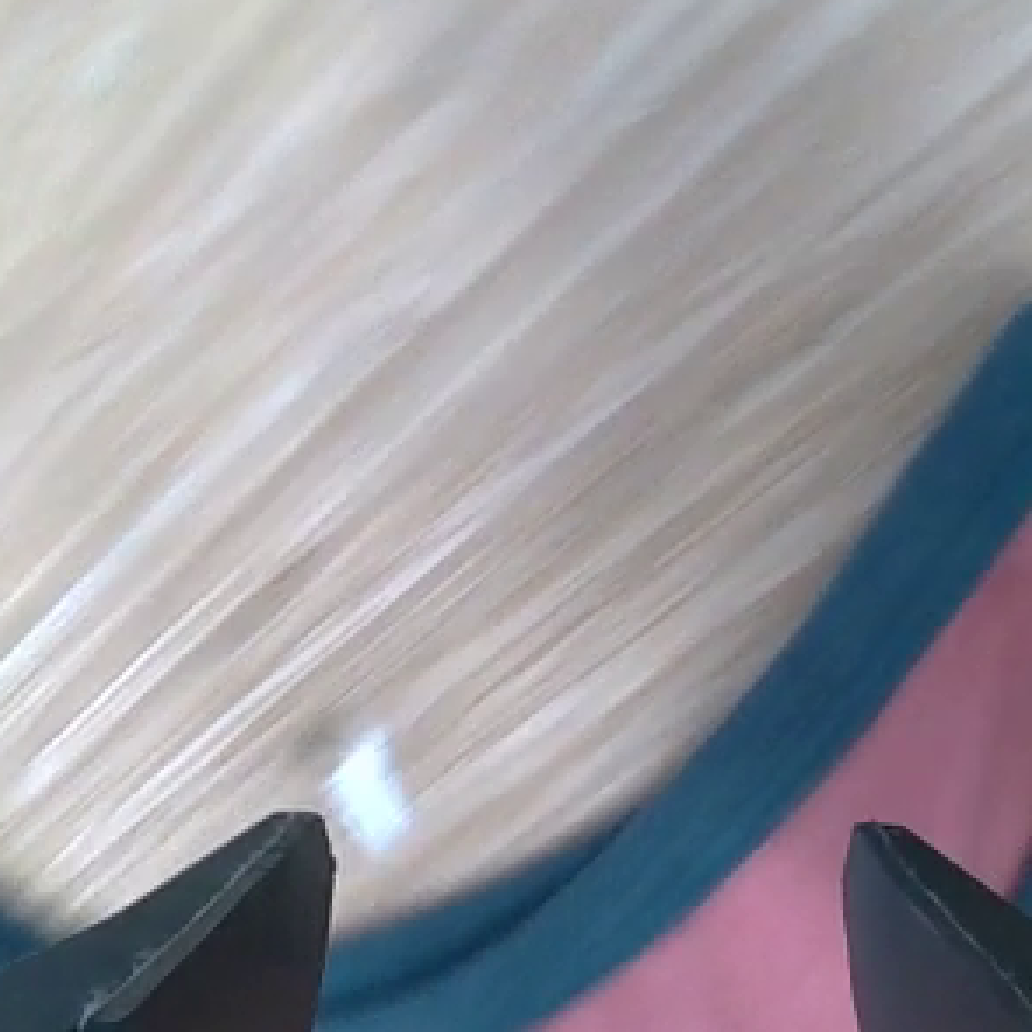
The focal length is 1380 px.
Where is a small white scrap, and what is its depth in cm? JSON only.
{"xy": [369, 795], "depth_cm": 23.0}
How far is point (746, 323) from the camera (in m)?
0.18
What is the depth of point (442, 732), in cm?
22.1
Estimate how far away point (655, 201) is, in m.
0.18
